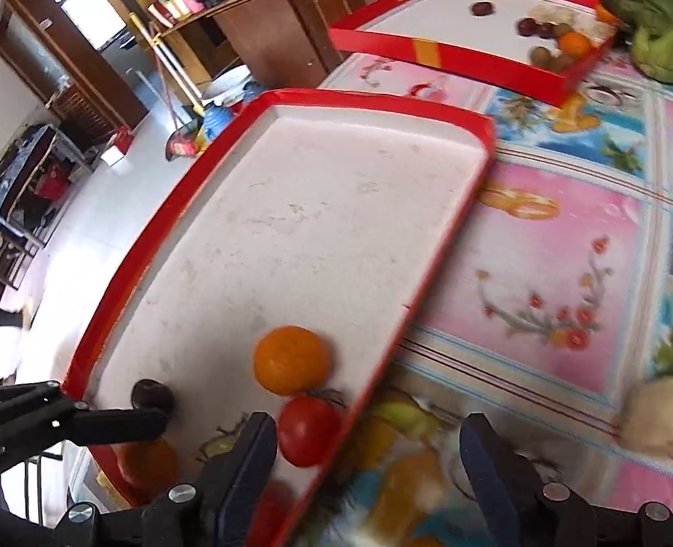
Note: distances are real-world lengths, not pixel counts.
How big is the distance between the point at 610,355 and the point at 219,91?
1.897 metres

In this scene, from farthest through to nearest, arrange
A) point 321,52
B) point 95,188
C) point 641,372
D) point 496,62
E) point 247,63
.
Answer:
point 95,188 > point 247,63 > point 321,52 > point 496,62 > point 641,372

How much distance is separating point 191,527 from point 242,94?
1.742 meters

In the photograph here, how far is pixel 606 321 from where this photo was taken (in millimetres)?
148

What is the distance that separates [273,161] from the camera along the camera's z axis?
0.936 ft

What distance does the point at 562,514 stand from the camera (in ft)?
0.184

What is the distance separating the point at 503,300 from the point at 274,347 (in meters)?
0.116

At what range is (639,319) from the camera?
0.140 metres

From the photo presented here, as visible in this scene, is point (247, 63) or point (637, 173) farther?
point (247, 63)

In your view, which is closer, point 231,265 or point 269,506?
point 269,506

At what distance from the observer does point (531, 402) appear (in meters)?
0.144

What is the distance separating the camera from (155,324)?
24.4cm

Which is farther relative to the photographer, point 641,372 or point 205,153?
point 205,153

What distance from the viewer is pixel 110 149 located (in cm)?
266.3

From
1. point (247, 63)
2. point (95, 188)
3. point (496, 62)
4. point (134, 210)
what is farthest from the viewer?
point (95, 188)

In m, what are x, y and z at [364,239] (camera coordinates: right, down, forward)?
(0.016, -0.020, 0.219)

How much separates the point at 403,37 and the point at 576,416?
32.4cm

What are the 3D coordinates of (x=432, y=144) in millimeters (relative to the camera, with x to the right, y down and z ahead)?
(65, -91, 242)

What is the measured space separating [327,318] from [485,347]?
8.4cm

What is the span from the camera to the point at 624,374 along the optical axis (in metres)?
0.131

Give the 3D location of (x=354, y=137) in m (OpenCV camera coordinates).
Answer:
(0.012, -0.104, 0.269)

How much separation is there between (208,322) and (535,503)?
20.8 centimetres

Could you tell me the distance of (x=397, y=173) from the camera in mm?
237
